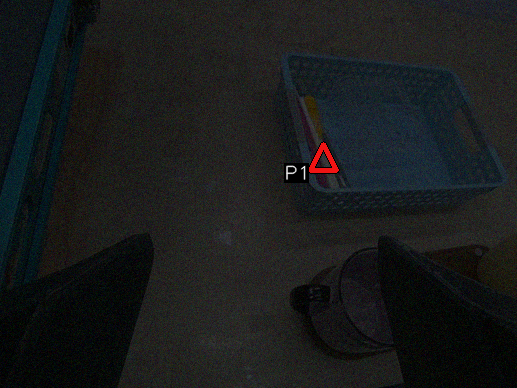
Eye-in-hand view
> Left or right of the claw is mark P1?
right
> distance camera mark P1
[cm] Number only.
50.7
